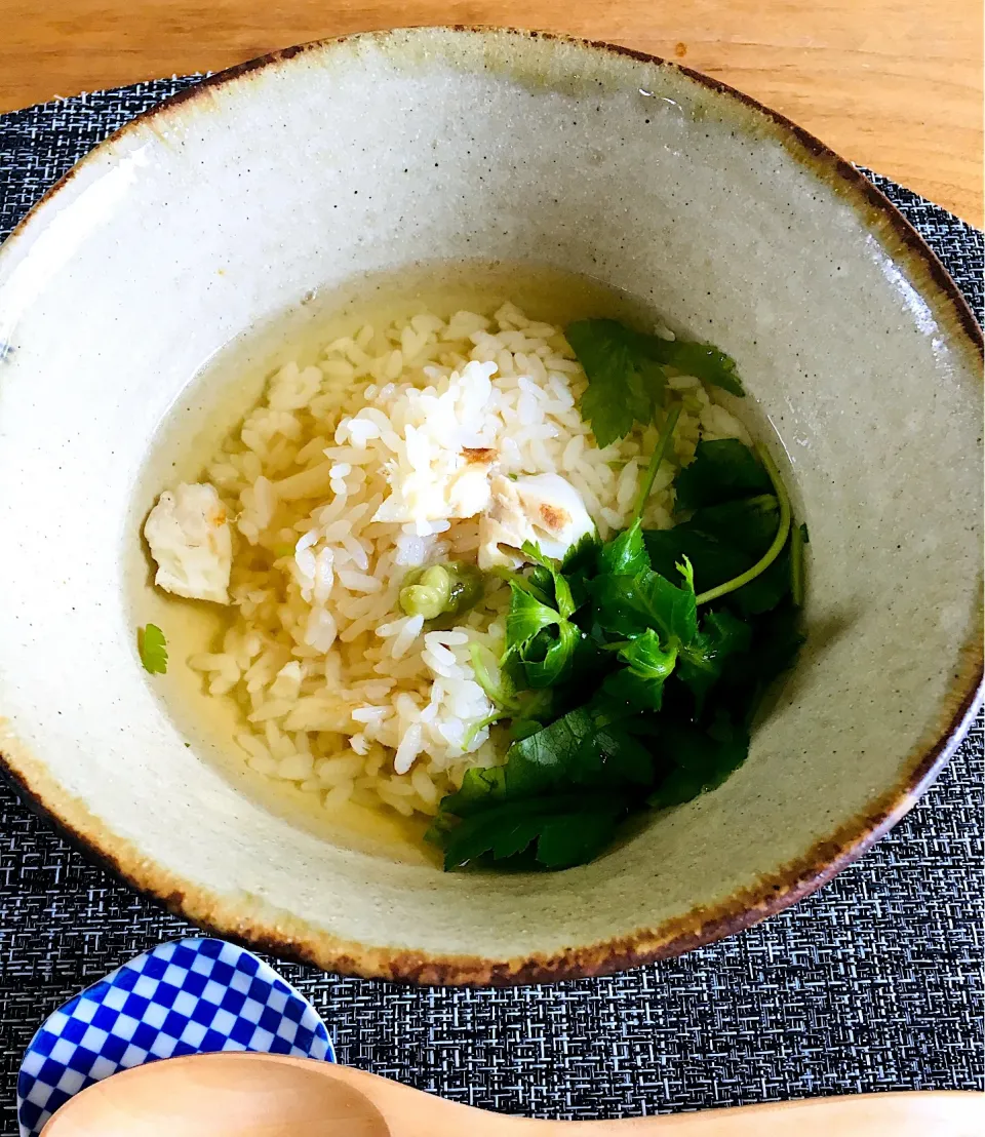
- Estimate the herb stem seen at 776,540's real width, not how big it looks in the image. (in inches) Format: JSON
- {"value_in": 0.1}
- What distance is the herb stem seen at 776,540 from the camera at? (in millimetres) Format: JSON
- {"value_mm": 301}
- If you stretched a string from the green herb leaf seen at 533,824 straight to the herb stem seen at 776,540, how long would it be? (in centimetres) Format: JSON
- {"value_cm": 7.7}
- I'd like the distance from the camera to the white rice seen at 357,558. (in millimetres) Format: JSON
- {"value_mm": 306}
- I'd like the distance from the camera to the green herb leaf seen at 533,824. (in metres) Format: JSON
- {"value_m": 0.280}
